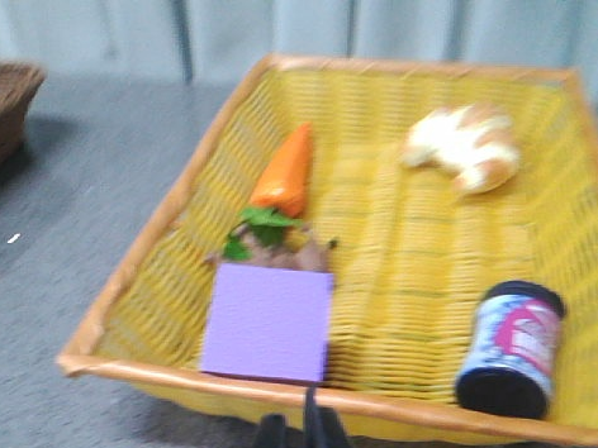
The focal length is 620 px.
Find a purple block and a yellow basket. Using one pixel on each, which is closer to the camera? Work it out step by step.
Purple block: at (269, 315), depth ≈ 31.5 cm
Yellow basket: at (421, 252), depth ≈ 47.4 cm
Compare the depths: 31.5 < 47.4
Closer: purple block
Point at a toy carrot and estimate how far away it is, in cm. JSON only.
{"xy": [280, 189], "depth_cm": 47.4}
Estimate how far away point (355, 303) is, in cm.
42.2
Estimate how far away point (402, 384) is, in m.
0.369
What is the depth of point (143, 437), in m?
0.351
